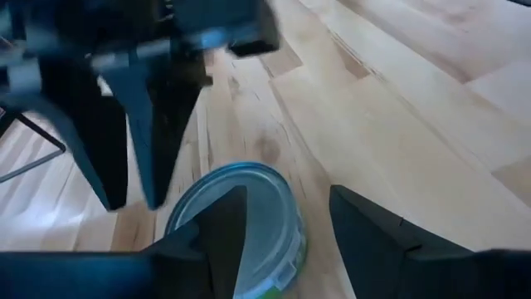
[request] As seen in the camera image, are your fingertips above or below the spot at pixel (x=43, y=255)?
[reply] Above.
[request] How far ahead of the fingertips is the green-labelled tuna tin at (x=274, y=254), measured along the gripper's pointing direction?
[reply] 2.2 centimeters.
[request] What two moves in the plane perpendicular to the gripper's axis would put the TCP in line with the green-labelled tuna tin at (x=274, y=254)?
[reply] 0.6 centimeters to the left / 4.7 centimeters down.
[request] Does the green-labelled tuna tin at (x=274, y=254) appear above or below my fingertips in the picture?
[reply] Below.
